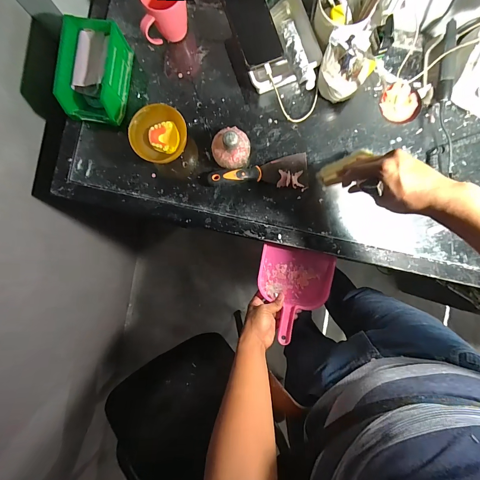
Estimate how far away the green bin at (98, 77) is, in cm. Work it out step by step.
Endpoints: (100, 19), (85, 121)
Actual size ≈ 20.5 cm
Size in pixels = sqrt((100 - 85)^2 + (121 - 19)^2) = 103 px
Focal length ≈ 290 px
Depth = focal length * actual size / size in pixels = 290 * 20.5 / 103 = 57.7 cm
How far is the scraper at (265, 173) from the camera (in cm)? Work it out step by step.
Endpoints: (208, 174), (306, 174)
Actual size ≈ 20.4 cm
Size in pixels = 306 - 208 = 98 px
Depth = focal length * actual size / size in pixels = 290 * 20.4 / 98 = 60.4 cm
